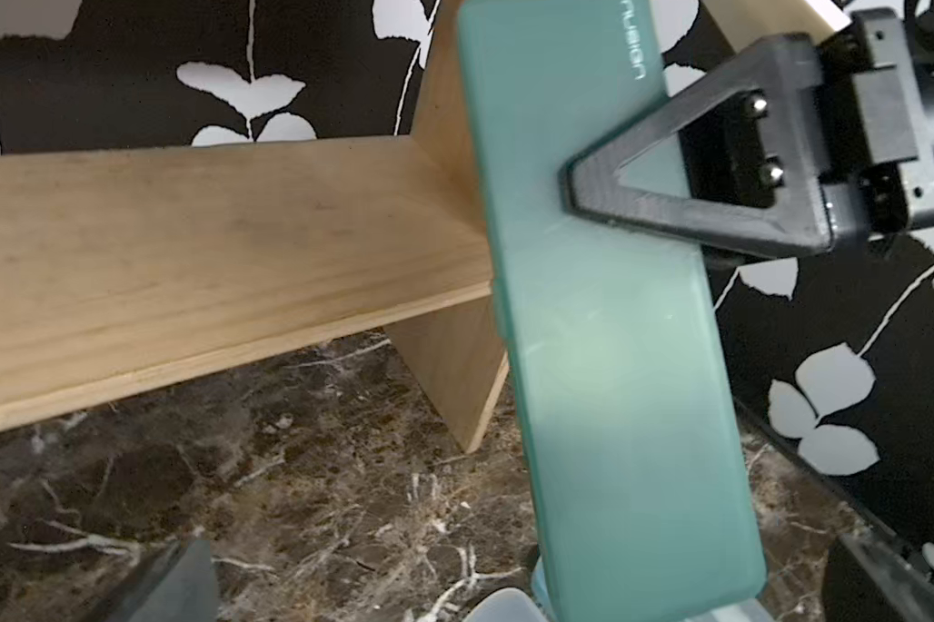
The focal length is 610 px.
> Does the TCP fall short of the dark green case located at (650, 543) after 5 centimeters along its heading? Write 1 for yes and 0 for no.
1
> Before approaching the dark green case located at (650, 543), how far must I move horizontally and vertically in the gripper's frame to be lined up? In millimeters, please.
37 millimeters right; 76 millimeters down
